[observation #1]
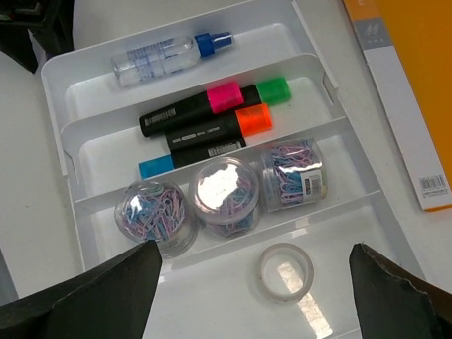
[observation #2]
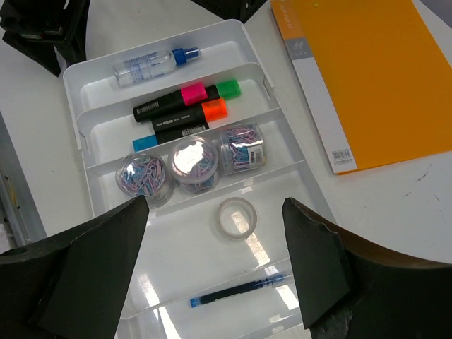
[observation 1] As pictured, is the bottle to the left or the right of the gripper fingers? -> left
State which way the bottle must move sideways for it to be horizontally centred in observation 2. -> right
